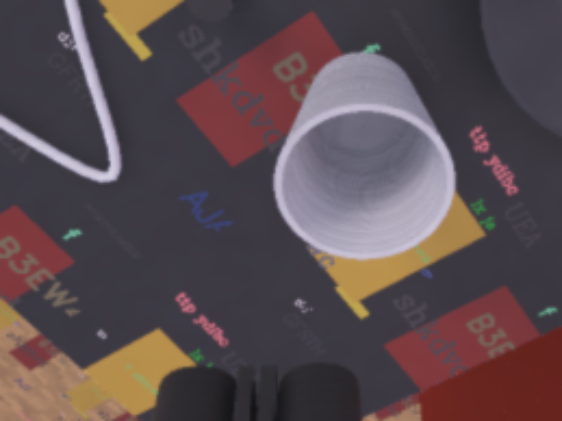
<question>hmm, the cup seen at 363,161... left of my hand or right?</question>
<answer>right</answer>
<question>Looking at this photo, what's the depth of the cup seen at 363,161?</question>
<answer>approx. 410 millimetres</answer>
